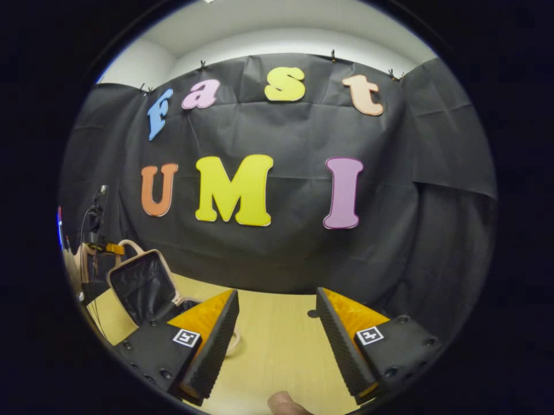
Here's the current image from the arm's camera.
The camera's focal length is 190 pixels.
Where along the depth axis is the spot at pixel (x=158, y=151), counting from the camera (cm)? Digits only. 84.4
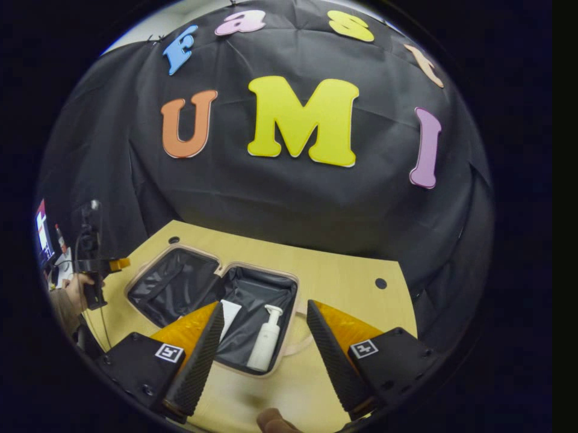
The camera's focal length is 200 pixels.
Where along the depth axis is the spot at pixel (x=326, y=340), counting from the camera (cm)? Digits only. 9.0
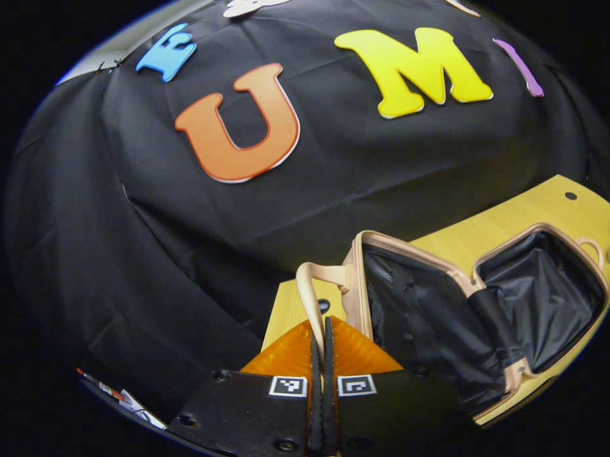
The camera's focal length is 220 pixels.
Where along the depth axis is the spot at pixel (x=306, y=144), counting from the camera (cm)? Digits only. 45.4
